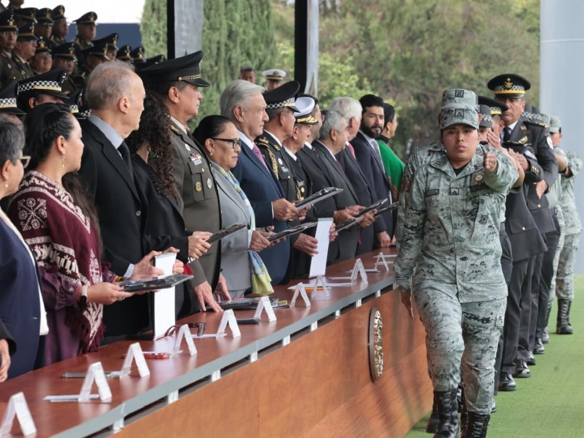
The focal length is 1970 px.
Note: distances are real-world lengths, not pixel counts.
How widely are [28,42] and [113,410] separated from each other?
35.5 feet

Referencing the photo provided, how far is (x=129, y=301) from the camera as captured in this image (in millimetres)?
6300

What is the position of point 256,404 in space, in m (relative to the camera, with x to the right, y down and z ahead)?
(-0.11, 0.56, 5.99)

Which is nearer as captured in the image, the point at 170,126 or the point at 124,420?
the point at 124,420

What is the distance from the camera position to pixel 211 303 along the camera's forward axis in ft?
23.2

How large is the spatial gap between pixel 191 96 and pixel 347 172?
5.28 metres

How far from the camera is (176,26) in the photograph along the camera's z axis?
539 inches

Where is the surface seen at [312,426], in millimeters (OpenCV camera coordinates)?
(74, 739, 7023)

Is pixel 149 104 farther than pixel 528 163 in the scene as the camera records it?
No

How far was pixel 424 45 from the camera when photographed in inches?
2192

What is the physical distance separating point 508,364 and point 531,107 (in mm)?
2231

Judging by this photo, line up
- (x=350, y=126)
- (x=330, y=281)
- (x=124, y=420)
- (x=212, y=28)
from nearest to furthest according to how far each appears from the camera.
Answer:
1. (x=124, y=420)
2. (x=330, y=281)
3. (x=350, y=126)
4. (x=212, y=28)

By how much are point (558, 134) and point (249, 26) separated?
968 inches

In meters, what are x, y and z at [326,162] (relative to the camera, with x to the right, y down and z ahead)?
(0.20, -0.33, 11.61)

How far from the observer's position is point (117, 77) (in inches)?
250

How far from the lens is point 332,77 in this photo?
2086 inches

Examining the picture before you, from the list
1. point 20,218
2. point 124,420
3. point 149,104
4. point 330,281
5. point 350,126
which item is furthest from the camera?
point 350,126

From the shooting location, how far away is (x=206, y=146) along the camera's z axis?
26.9ft

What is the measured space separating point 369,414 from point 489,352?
1.89 feet

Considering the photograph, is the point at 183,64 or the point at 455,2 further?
the point at 455,2

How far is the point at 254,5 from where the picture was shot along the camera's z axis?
41.5m

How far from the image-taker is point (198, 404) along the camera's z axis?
515 centimetres

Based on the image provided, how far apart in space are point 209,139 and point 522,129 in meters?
3.84
